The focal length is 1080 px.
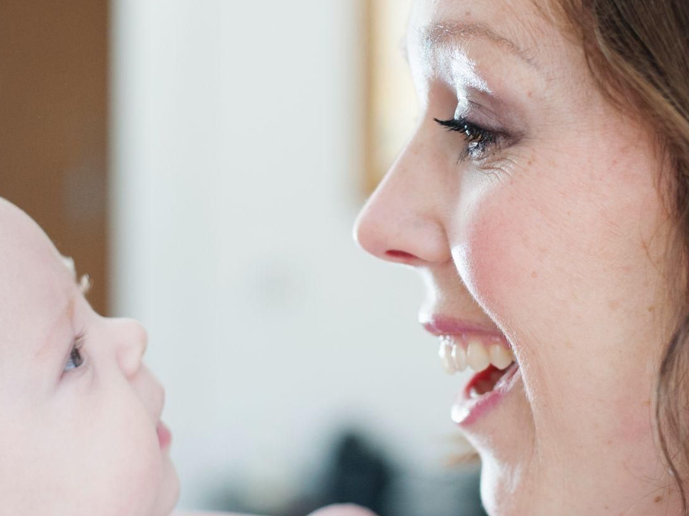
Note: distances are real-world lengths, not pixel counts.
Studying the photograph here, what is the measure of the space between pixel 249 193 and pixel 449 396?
884 millimetres

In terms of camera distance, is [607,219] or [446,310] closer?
[607,219]

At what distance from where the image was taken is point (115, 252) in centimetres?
437

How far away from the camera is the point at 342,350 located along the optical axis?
3361 millimetres

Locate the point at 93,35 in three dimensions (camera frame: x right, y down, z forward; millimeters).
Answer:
(-1168, -1037, 5059)

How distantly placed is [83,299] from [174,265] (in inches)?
94.4

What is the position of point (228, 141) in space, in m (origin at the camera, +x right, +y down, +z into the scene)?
(-0.36, -0.36, 3.35)

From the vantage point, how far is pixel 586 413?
0.85 meters

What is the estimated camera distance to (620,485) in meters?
0.88

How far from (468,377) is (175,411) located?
7.99 ft

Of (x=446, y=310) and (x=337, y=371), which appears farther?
(x=337, y=371)

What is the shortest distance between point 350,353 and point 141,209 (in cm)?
81

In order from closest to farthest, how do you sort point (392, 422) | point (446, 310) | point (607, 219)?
1. point (607, 219)
2. point (446, 310)
3. point (392, 422)

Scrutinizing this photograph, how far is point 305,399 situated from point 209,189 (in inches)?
28.3

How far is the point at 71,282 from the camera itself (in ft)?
3.33

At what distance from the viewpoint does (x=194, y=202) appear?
3.37m

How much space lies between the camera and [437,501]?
2.82 metres

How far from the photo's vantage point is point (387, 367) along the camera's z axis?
11.0 ft

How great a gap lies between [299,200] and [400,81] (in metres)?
0.49

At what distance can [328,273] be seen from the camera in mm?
3365

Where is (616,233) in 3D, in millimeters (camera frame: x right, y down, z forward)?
(208, -18, 816)

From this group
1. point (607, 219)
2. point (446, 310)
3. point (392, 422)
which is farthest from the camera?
point (392, 422)
